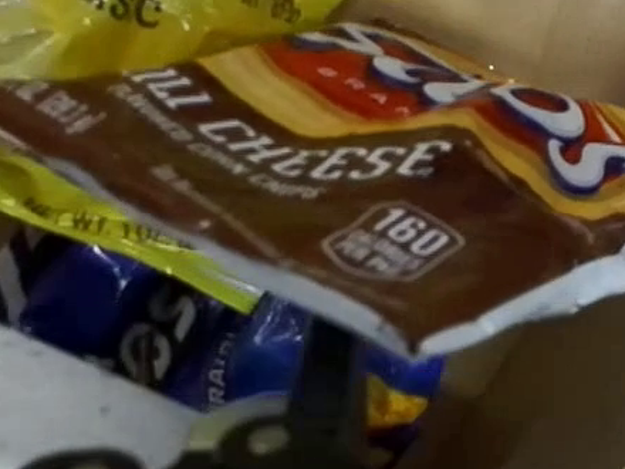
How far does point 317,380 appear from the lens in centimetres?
13.3

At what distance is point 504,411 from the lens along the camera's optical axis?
1.015ft

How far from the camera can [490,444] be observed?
30.6 centimetres

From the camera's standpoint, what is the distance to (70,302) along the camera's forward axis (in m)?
0.270

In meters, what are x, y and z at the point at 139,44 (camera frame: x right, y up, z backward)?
(-0.038, 0.043, -0.243)

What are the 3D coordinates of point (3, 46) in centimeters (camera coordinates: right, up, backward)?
(-6.5, 4.0, -23.1)

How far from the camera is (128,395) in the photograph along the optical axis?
17.9cm

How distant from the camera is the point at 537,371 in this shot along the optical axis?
0.303m

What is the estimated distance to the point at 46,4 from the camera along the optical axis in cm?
23.3

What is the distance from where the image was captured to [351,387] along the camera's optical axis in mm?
134

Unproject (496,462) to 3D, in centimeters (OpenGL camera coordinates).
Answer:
(5.3, -6.6, -29.8)

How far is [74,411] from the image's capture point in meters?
0.171
